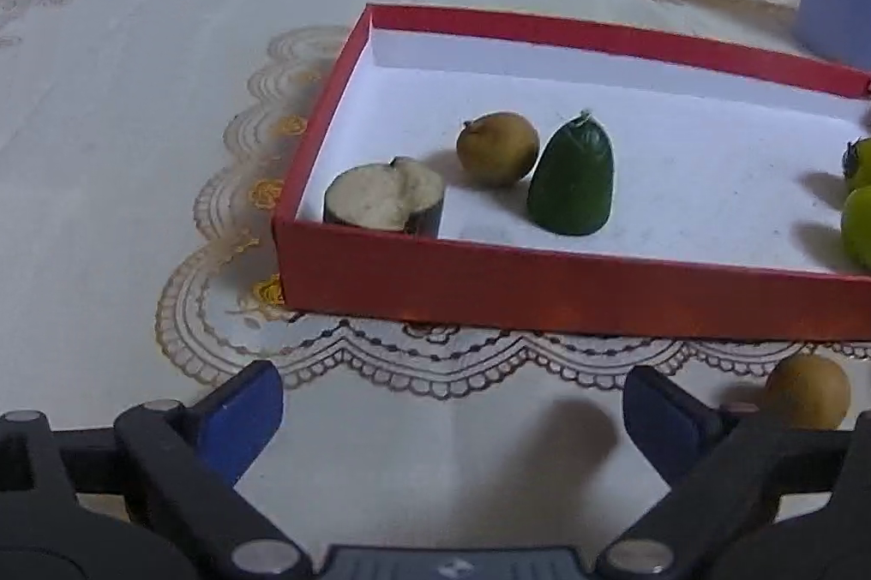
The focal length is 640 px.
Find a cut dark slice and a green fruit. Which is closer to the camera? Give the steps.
Cut dark slice: pixel (397, 197), depth ≈ 17.5 cm
Green fruit: pixel (573, 177), depth ≈ 21.1 cm
Comparison: 17.5 < 21.1
Closer: cut dark slice
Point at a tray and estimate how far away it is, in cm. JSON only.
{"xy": [717, 239], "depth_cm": 22.6}
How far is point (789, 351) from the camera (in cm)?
18.3
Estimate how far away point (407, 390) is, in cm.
16.3
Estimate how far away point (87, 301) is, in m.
0.174
